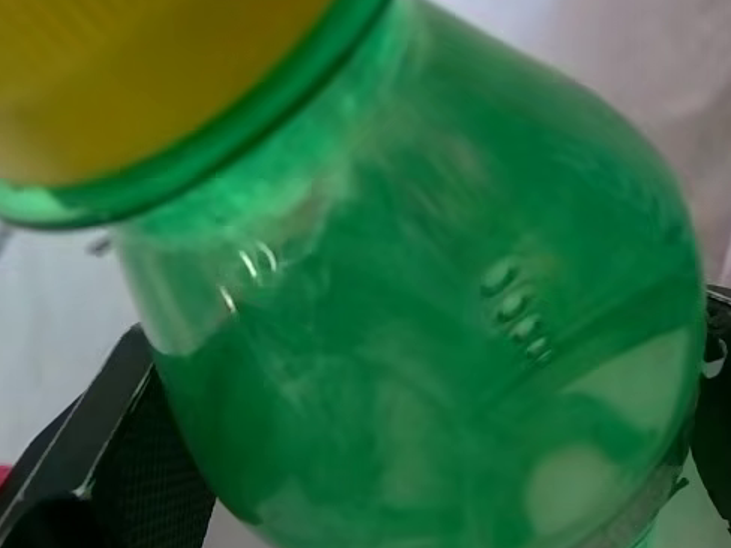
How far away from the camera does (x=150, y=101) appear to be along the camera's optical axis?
5.0 cm

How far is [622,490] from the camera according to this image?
6.2cm

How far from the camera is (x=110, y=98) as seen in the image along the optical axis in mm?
50

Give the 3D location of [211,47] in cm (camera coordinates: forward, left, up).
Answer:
(4.9, 1.3, 1.9)

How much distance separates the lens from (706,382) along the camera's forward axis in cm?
7.6

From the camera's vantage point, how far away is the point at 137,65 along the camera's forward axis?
48mm

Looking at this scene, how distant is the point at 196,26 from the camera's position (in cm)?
4.7

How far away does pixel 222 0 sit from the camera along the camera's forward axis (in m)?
0.05

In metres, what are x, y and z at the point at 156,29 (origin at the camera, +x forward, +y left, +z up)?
(0.047, 0.017, 0.020)

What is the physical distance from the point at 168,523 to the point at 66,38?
0.177ft

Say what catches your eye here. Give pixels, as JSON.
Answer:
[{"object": "green bottle", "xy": [423, 342]}]

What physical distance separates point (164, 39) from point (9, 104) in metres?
0.01

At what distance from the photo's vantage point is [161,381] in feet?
0.22
